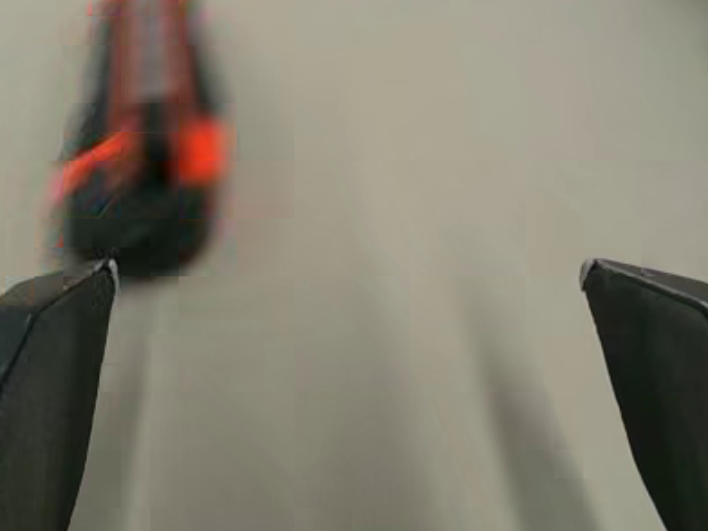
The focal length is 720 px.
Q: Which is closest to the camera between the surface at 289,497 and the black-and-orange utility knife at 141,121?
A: the surface at 289,497
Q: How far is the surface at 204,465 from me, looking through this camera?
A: 121 millimetres
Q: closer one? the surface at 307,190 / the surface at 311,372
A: the surface at 311,372
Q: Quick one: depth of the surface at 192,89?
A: 175 millimetres
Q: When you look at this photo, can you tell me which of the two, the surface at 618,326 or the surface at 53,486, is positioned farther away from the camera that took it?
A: the surface at 618,326
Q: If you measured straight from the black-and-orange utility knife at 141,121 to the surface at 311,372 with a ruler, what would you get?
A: 68 millimetres
